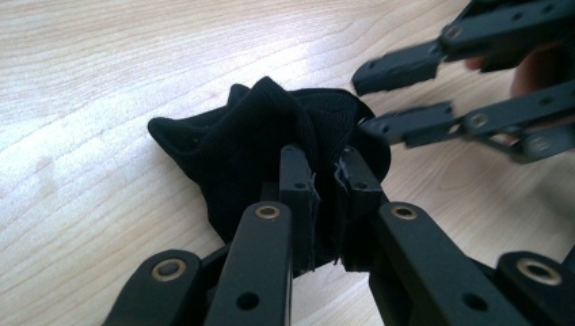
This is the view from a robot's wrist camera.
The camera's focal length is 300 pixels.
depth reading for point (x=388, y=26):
8.2 inches
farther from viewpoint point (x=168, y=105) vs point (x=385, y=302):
Point (x=168, y=105)
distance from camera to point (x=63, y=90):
4.9 inches
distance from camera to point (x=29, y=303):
4.3 inches
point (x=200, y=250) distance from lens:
5.4 inches
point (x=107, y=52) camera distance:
5.2 inches
